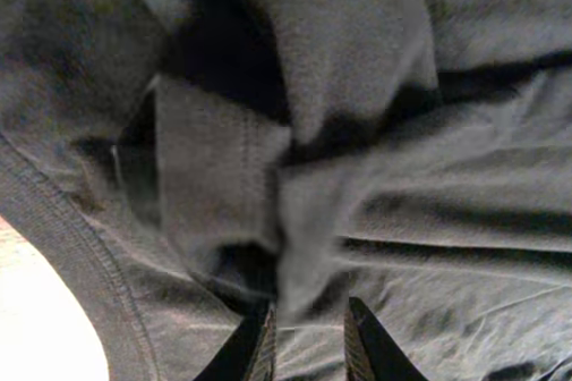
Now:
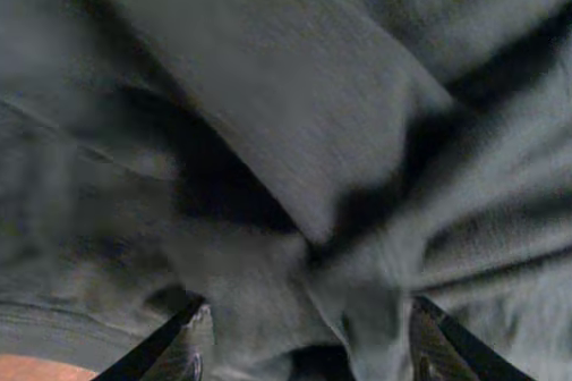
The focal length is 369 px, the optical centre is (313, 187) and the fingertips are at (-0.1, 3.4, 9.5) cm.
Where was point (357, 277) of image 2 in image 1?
[325, 187]
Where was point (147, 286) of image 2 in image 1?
[86, 126]
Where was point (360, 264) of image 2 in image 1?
[333, 178]
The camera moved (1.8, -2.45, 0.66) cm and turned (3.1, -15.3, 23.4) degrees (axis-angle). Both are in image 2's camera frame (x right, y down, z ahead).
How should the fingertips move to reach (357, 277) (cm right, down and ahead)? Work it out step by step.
In image 1: (325, 187)
Lens distortion: small
With the camera's turn undone = (325, 187) rotated by (-3.1, 15.3, -23.4) degrees = (427, 181)
Disparity in y = 181 - 277 = -96 px
Pixels from centre = 181 - 187 = -6 px
Depth = (focal length * move down - pixels from centre * move ahead) / disparity = (369 * (-2.45) - (-6) * 0.66) / (-96) = (-904.05 - (-3.96)) / (-96) = -900.09 / (-96) = 9.4 cm
Right of the camera = (x - centre x) * depth / focal length = (357 - 313) * 9.4 / 369 = 1.1 cm
Down from the camera = (y - centre y) * depth / focal length = (277 - 187) * 9.4 / 369 = 2.3 cm
From the fingertips = (right, down, depth) - fingertips = (1.1, 2.3, 9.4) - (-0.1, 3.4, 9.5) = (1.2, -1.1, -0.1) cm
Between the fingers? maybe
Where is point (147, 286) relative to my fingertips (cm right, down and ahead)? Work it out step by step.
In image 1: (86, 126)
Lens distortion: small
With the camera's turn undone = (86, 126) rotated by (-3.1, 15.3, -23.4) degrees = (202, 217)
Disparity in y = 217 - 286 = -69 px
Pixels from centre = 217 - 187 = 30 px
Depth = (focal length * move down - pixels from centre * move ahead) / disparity = (369 * (-2.45) - 30 * 0.66) / (-69) = (-904.05 - 19.8) / (-69) = -923.85 / (-69) = 13.4 cm
Right of the camera = (x - centre x) * depth / focal length = (147 - 313) * 13.4 / 369 = -6.0 cm
Down from the camera = (y - centre y) * depth / focal length = (286 - 187) * 13.4 / 369 = 3.6 cm
From the fingertips = (right, down, depth) - fingertips = (-6.0, 3.6, 13.4) - (-0.1, 3.4, 9.5) = (-5.9, 0.2, 3.9) cm
Between the fingers? no
